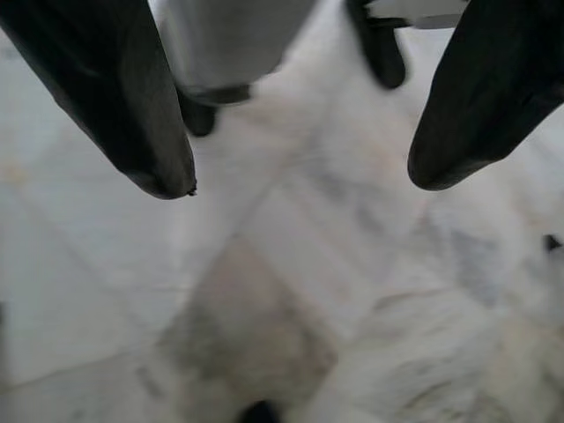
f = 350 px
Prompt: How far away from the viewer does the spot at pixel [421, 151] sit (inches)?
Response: approximately 3.7 in

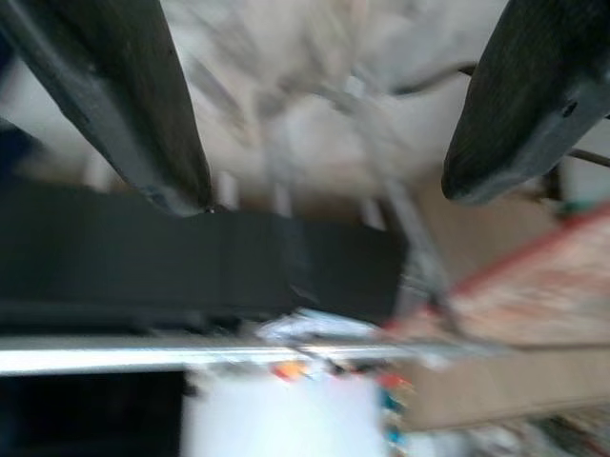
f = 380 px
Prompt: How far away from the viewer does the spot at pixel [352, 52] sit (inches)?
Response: approximately 37.9 in

